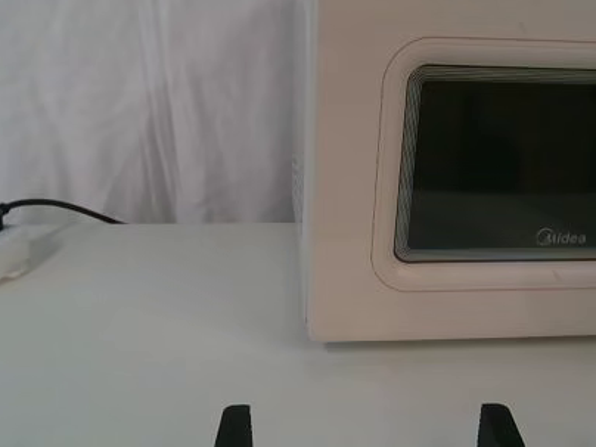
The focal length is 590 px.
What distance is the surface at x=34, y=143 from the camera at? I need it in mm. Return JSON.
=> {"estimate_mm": 648}
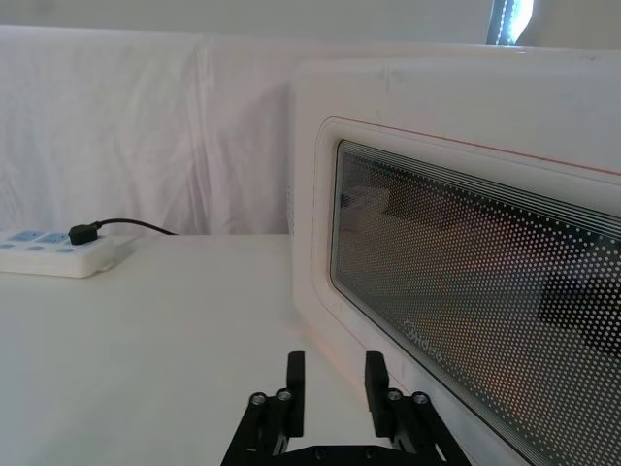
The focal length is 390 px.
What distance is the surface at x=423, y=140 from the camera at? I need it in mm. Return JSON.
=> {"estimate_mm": 208}
